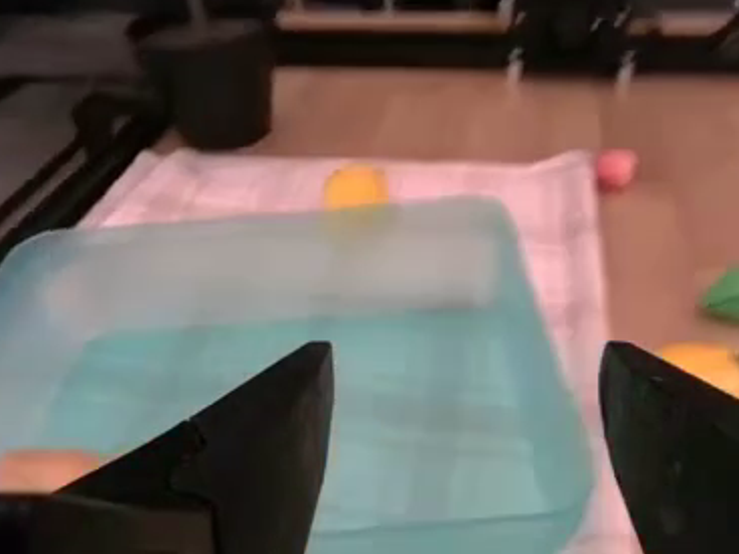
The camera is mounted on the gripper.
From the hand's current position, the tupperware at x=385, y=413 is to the left.
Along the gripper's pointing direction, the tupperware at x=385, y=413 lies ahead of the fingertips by 18 cm.
